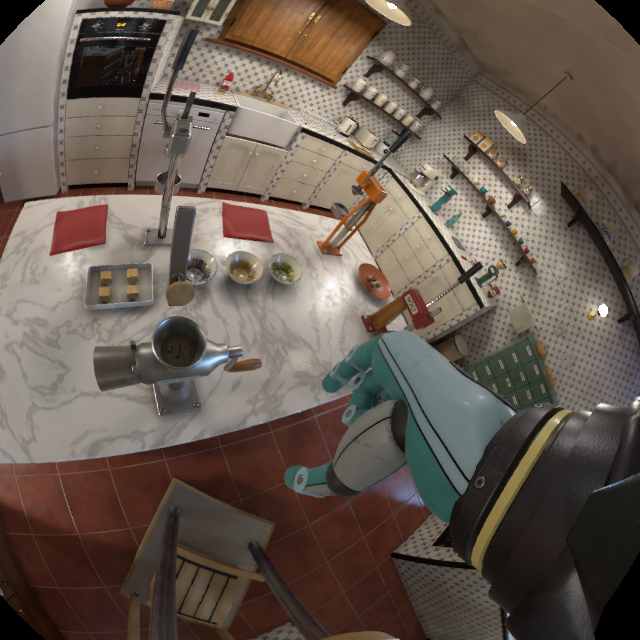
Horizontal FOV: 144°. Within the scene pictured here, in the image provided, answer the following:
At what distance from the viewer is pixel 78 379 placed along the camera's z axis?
1.265 ft

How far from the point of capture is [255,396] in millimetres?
627

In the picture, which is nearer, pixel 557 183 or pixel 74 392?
pixel 74 392

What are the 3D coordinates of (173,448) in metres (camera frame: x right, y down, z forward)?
(-0.766, 0.672, 1.058)

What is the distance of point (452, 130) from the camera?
7.476 ft

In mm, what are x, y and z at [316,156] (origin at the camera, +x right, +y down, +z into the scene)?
(-34, -1568, 2092)

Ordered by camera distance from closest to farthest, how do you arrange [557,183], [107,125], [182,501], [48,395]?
[48,395], [182,501], [107,125], [557,183]

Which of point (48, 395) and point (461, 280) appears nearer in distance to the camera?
point (48, 395)

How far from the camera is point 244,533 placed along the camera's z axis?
2.897ft

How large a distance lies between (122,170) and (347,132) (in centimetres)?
224.9

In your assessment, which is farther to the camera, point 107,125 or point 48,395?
point 107,125

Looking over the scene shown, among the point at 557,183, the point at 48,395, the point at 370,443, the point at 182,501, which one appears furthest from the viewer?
the point at 557,183

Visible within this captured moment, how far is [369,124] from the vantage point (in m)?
2.407

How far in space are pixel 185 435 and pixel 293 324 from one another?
464 millimetres

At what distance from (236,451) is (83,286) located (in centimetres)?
113.8

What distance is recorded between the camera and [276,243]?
94.4 centimetres

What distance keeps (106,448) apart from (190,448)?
0.878m

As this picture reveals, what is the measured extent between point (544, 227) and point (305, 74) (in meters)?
2.797

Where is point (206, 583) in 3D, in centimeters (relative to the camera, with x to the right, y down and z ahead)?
(-46.6, 108.1, 55.7)

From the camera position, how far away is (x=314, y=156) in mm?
2085

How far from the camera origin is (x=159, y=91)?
1.008 metres

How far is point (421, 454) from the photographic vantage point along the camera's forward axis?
0.069 metres

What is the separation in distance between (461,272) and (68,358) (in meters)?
2.567
